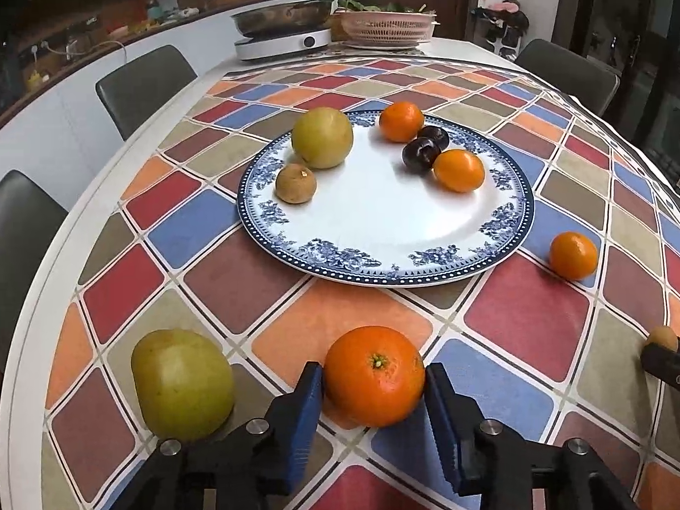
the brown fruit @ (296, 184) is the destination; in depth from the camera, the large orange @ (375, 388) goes farther
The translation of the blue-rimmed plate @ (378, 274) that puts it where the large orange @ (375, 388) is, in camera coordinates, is 0.1 in to the left, 1.6 in down and 2.1 in back.
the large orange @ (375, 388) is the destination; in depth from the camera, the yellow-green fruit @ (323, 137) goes closer
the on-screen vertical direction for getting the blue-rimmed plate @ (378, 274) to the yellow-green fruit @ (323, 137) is up
